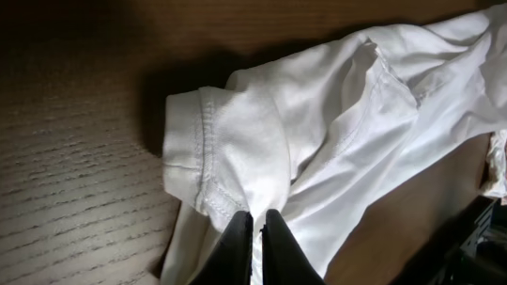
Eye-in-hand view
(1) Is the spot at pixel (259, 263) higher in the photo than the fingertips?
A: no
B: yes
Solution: A: no
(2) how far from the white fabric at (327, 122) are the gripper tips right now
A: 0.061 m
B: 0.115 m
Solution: B: 0.115 m
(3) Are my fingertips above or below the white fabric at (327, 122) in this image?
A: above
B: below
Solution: B: below
